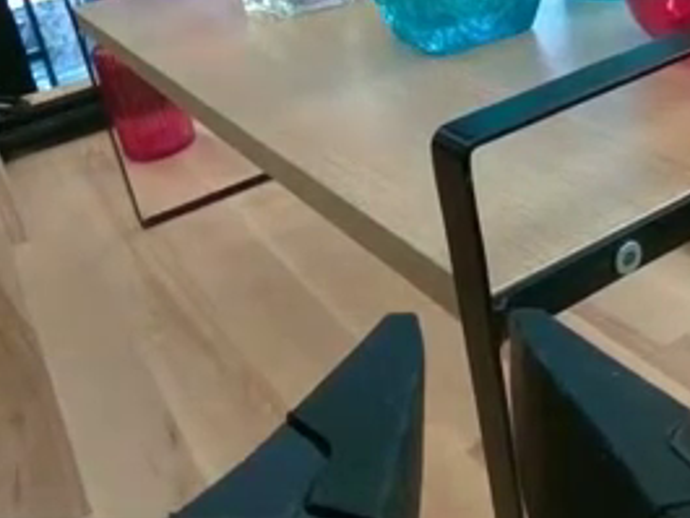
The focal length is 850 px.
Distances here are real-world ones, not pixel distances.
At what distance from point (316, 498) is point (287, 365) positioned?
0.343 metres

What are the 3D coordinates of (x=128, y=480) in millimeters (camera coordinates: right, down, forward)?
(-88, 90, 359)

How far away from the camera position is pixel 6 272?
0.541 m

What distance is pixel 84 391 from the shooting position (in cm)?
41.9

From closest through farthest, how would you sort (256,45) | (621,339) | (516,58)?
(516,58), (256,45), (621,339)

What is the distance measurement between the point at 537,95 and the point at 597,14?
0.162 meters

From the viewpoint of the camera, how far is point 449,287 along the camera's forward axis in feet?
0.574

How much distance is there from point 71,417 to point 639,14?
302 millimetres

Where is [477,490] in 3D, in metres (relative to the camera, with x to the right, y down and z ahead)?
(0.050, 0.085, 0.316)

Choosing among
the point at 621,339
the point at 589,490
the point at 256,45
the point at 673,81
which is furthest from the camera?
the point at 621,339

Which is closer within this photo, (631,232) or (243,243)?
(631,232)

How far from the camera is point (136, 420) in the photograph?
0.391 m

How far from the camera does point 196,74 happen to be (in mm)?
329

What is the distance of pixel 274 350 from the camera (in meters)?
0.418

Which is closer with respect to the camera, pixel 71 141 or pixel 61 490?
pixel 61 490

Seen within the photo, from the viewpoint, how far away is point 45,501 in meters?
0.358

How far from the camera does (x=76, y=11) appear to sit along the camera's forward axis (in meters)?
0.471

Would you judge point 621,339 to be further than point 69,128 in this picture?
No

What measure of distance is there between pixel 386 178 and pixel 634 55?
7.4 centimetres

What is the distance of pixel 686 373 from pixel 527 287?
0.214m

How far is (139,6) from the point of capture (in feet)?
1.493

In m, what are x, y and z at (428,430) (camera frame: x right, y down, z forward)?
(0.035, 0.069, 0.348)
